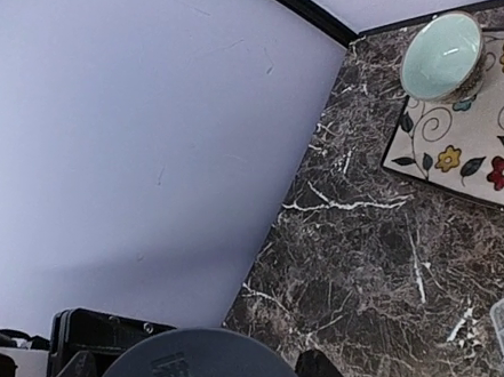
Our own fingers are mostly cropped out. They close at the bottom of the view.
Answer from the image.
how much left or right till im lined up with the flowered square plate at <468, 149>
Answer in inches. Right 11.6 inches
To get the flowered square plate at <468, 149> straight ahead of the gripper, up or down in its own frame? Down
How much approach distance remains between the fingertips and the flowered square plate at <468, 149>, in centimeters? 27.3 centimeters
